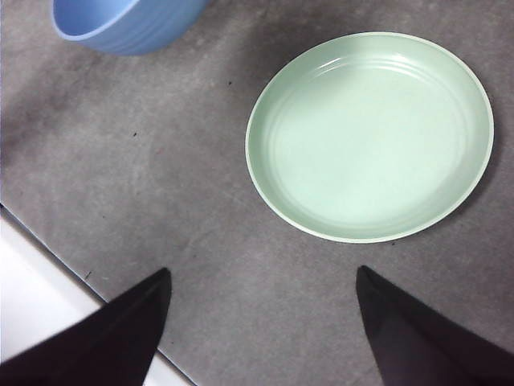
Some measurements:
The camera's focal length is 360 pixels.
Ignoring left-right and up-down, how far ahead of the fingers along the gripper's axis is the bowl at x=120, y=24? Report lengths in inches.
Roughly 6.1 inches ahead of the tips.
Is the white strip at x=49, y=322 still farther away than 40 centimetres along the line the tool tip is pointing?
no
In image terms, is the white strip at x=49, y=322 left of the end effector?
yes
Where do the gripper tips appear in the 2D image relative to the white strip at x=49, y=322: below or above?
The gripper tips appear above the white strip at x=49, y=322 in the 2D image.
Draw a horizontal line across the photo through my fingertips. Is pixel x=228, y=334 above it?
No.
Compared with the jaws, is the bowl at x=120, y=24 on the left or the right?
Left, as far as I can tell.
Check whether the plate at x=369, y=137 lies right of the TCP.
yes
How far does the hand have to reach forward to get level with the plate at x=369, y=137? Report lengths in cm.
21.8 centimetres forward.
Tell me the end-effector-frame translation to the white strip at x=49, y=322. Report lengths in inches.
Go 8.1 inches left, 6.8 inches down and 7.0 inches forward.
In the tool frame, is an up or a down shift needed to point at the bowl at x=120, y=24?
For pointing at the bowl at x=120, y=24, the required vertical shift in gripper coordinates is up.
